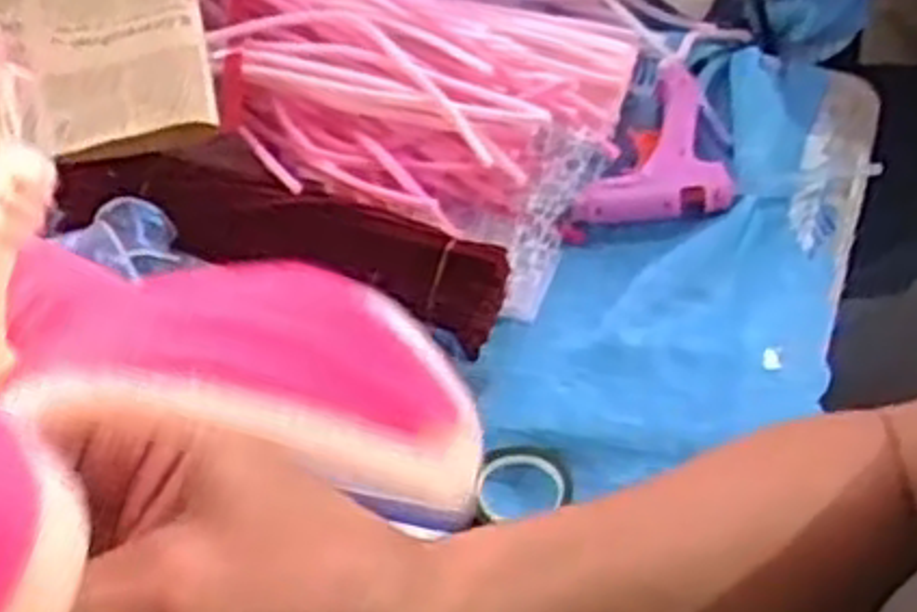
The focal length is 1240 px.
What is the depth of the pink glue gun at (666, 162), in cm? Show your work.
Endpoints: (679, 58), (571, 232)
Actual span ≈ 13.6 cm
Span in the image = √((679 − 571)² + (232 − 58)²) = 205 px
Distance = focal length × actual span ÷ span in the image = 1240 × 13.6 ÷ 205 = 82.3 cm
